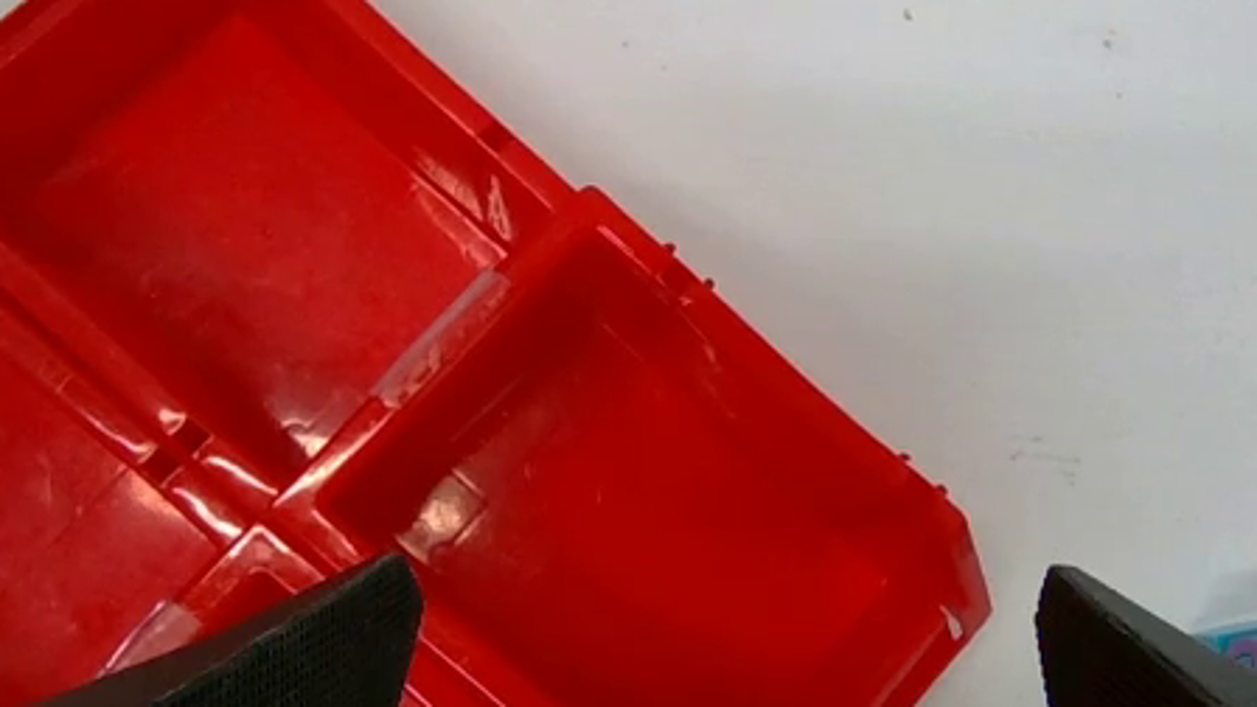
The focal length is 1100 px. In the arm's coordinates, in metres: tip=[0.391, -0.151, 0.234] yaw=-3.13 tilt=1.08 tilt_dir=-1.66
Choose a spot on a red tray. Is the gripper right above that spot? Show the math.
Red tray: at (242, 318)
Where the gripper would land: (624, 624)
Error right in the image ≈ -0.126 m
Error up in the image ≈ 0.094 m
Image right, in the arm's axes = (cos(yaw), sin(yaw)) = (cos(-3.13), sin(-3.13)) = (-1.000, -0.012)
Image up, in the arm's axes = (-sin(yaw), cos(yaw)) = (0.012, -1.000)
Move = error right × image right + error up × image up = -0.126 × (-1.000, -0.012) + 0.094 × (0.012, -1.000) = (0.127, -0.092) m
New position = tip + move = (0.391, -0.151) + (0.127, -0.092) = (0.518, -0.243) m
Distance to move = √(0.127² + (-0.092)²) = 0.157 m
Lined up (within 0.02 m)? 0.157 ≥ 0.02, so no
